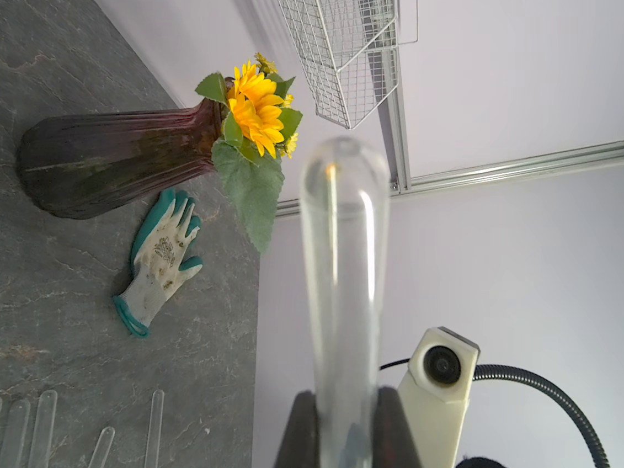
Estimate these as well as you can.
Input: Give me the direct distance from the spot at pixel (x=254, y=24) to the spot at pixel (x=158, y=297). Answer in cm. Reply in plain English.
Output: Straight-line distance, the spot at pixel (x=254, y=24) to the spot at pixel (x=158, y=297): 41 centimeters.
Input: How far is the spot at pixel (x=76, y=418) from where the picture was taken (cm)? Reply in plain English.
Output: The spot at pixel (x=76, y=418) has a depth from the camera of 40 centimeters.
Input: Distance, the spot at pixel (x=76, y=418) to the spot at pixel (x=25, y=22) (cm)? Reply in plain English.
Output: Measured in 3D, the distance from the spot at pixel (x=76, y=418) to the spot at pixel (x=25, y=22) is 38 centimeters.
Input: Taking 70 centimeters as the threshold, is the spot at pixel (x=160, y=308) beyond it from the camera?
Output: no
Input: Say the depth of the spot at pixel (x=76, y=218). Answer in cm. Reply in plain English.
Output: Looking through the camera, the spot at pixel (x=76, y=218) is about 40 centimeters away.
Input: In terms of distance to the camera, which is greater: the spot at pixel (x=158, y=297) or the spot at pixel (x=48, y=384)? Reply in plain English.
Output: Comparing how far the spot at pixel (x=158, y=297) and the spot at pixel (x=48, y=384) are from the camera, the farther is the spot at pixel (x=158, y=297).
